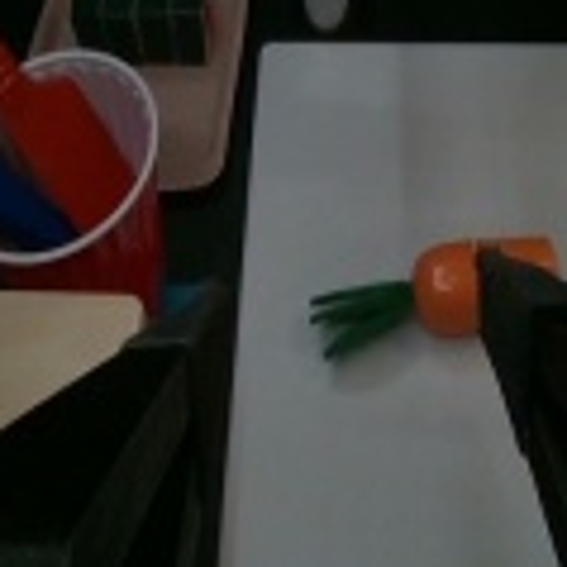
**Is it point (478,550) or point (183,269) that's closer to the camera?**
Point (478,550)

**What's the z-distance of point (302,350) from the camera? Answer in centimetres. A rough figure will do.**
Around 39 centimeters

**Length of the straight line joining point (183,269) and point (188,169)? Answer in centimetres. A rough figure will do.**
Around 5 centimeters

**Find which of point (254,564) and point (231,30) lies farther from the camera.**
Point (231,30)

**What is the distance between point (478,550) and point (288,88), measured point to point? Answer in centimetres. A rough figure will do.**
Around 24 centimeters

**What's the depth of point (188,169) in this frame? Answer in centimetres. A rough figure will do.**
Around 45 centimeters

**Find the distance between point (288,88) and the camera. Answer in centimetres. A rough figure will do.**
Around 47 centimeters

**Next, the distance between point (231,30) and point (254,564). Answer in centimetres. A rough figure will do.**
Around 27 centimeters

